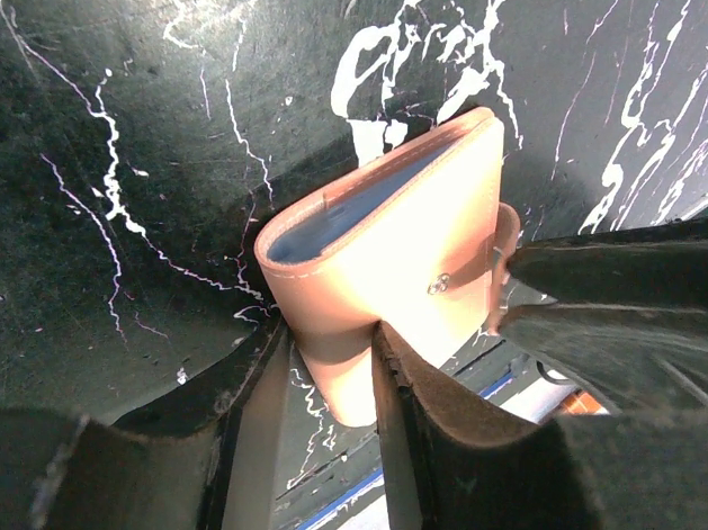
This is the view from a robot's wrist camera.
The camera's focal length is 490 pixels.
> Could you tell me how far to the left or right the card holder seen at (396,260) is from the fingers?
Best guess: 18 mm to the right.
